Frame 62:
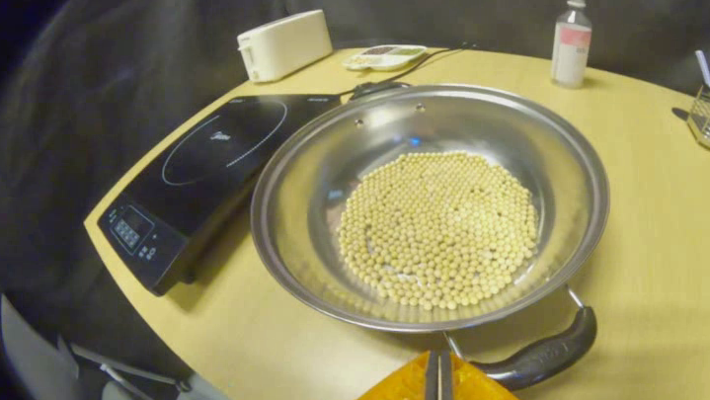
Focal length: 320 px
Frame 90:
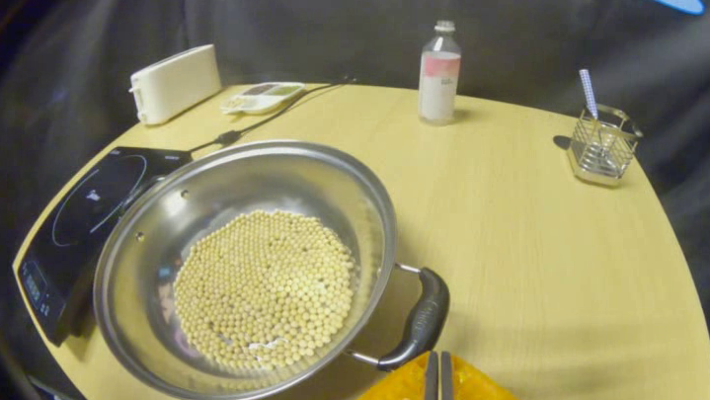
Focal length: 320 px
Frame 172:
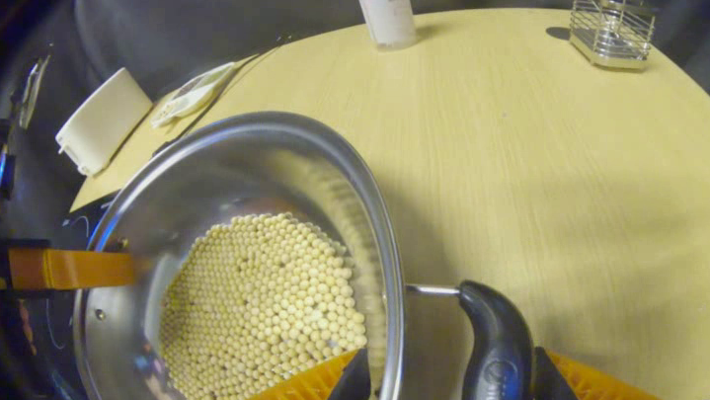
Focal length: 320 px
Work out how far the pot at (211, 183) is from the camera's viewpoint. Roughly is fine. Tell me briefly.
It's 23 centimeters away.
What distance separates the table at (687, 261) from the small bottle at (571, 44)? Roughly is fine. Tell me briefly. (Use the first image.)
About 40 centimeters, straight-line.
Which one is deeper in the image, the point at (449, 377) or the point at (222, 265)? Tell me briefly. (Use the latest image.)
The point at (222, 265) is deeper.
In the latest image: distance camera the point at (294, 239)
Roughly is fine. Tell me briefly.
21 centimeters or so.
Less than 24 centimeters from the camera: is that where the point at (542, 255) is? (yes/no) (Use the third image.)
yes
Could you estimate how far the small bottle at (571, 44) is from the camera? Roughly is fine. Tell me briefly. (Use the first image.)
I'd say 36 centimeters.
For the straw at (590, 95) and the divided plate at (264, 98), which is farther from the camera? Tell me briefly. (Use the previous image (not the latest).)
That's the divided plate.
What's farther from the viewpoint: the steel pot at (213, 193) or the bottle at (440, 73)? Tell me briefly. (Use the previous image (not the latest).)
It would be the bottle.
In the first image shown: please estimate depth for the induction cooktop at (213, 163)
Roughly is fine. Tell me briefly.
It's 38 centimeters away.
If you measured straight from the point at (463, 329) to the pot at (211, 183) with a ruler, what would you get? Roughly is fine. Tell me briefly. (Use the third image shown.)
The distance is about 21 centimeters.
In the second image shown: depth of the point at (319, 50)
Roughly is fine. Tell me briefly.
Maybe 66 centimeters.
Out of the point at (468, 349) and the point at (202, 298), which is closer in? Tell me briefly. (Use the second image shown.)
It's the point at (468, 349).
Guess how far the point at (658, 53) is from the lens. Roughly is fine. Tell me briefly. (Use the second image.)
34 centimeters from the camera.
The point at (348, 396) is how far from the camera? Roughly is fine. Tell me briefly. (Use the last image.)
10 centimeters or so.
